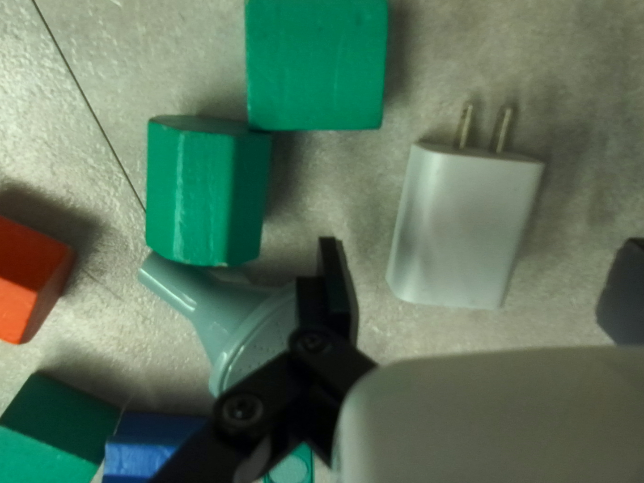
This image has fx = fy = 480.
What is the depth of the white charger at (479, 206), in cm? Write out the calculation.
Actual span ~ 4.2 cm
Edges: (402, 191), (529, 216)
Span in pixels = sqrt((529 - 402)**2 + (216 - 191)**2) = 129 px
Depth = focal length * actual span / span in pixels = 480 * 4.2 / 129 = 15.6 cm
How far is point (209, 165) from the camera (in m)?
0.136
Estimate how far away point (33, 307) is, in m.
0.152
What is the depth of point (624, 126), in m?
0.172
